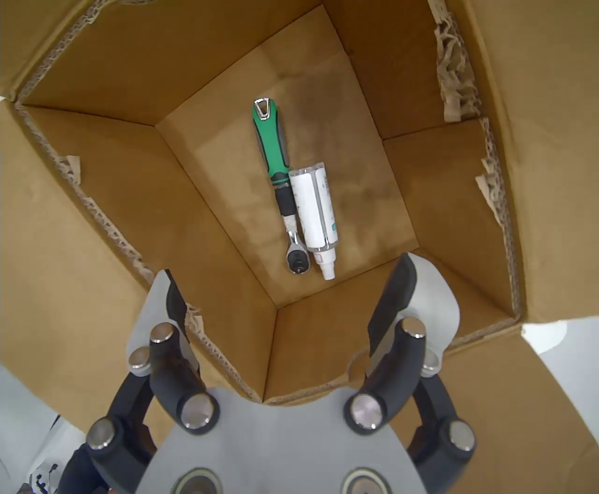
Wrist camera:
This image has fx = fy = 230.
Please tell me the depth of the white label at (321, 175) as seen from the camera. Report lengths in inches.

9.6 in

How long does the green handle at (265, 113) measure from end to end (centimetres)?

9.1 cm

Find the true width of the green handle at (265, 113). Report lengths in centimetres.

2.7 cm

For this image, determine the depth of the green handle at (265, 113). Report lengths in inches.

9.3 in

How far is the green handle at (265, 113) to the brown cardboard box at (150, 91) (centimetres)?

10.7 cm

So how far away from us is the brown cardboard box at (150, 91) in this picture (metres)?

0.193 m

